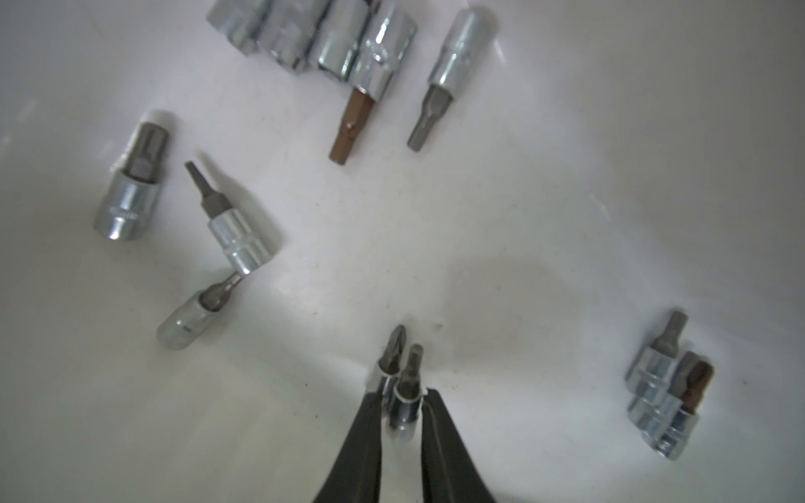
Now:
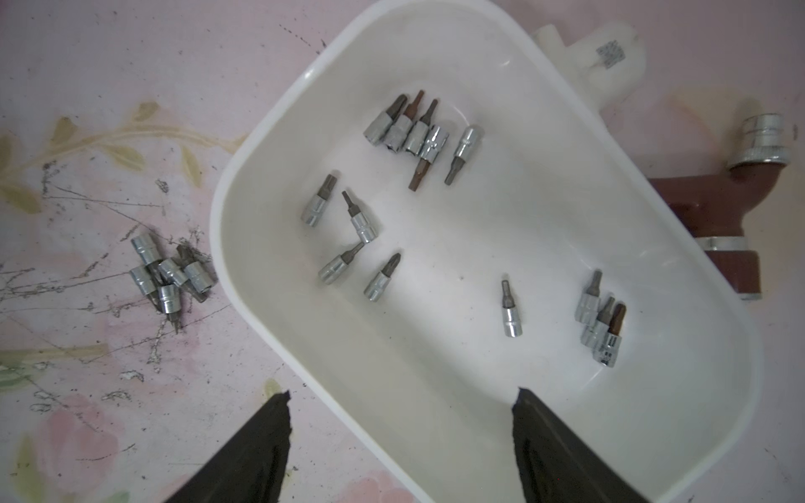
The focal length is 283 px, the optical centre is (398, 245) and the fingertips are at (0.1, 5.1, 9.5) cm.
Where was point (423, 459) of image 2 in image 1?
out of view
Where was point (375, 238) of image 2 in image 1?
[271, 258]
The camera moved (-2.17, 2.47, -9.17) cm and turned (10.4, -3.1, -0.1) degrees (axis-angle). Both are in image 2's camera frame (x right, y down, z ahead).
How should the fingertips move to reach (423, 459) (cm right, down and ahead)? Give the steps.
Match in image 1: out of view, so can't triangulate
Depth by eye ≈ 14.9 cm
Right of the camera ≈ 1.3 cm
Down from the camera ≈ 10.5 cm
From the fingertips = (right, down, depth) - fingertips = (1.3, 10.5, 14.9) - (0.1, 5.1, 9.5) = (1.2, 5.4, 5.4) cm
Would closing now pinch that exact spot? no
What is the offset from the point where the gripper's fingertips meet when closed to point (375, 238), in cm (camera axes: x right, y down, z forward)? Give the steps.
Match in image 1: (271, 258)
Lens distortion: small
Corrected for the turn = (271, 258) rotated by (-10.4, 3.1, 0.1) degrees = (286, 309)
Disparity in x = 286 - 375 = -89 px
Pixels from centre = 286 - 398 = -112 px
Depth = (focal length × move right - pixels from centre × move ahead) / disparity = (283 × (-2.17) - (-112) × (-9.17)) / (-89) = (-614.11 - 1027.04) / (-89) = -1641.15 / (-89) = 18.4 cm
Right of the camera = (x - centre x) × depth / focal length = (375 - 398) × 18.4 / 283 = -1.5 cm
Down from the camera = (y - centre y) × depth / focal length = (238 - 245) × 18.4 / 283 = -0.5 cm
From the fingertips = (right, down, depth) - fingertips = (-1.5, -0.5, 18.4) - (0.1, 5.1, 9.5) = (-1.6, -5.6, 8.9) cm
Would closing now pinch that exact spot? no
